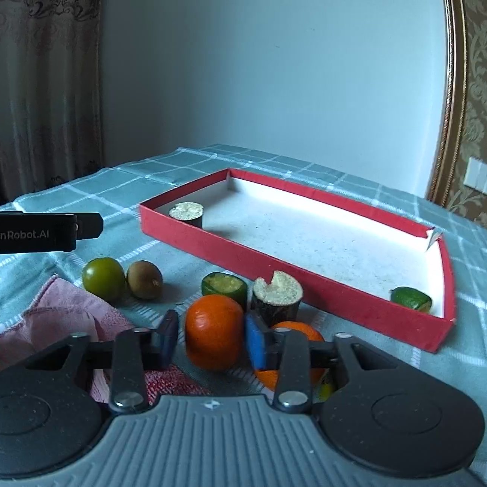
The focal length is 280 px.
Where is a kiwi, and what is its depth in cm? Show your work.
Position in the image: (144, 279)
Edge pixels: (144, 260), (144, 301)
Size in the image = 301 - 260 = 41 px
Physical size ≈ 3.1 cm
Depth = focal length · physical size / size in the image = 280 · 3.1 / 41 = 21.2 cm
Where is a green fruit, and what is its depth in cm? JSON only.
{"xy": [103, 278], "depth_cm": 19.6}
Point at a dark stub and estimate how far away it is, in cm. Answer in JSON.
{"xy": [277, 298], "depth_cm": 17.8}
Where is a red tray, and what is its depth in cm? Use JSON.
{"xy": [339, 303], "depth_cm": 19.6}
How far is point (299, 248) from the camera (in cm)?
29.1
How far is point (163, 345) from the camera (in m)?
0.093
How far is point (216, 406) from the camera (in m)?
0.055
